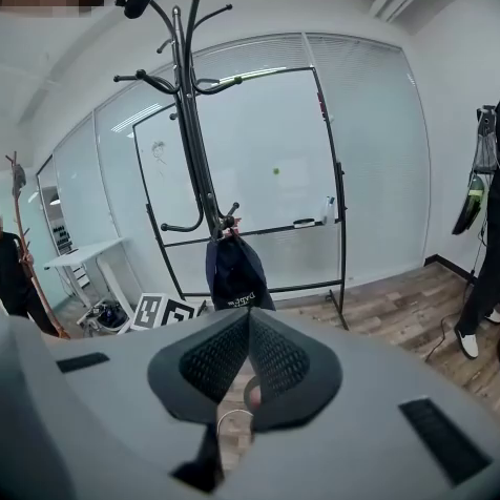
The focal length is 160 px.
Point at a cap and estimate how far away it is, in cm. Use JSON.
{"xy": [234, 272], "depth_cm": 34.0}
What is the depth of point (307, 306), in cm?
129.9
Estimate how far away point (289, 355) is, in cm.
6.5
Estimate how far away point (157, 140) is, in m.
0.82
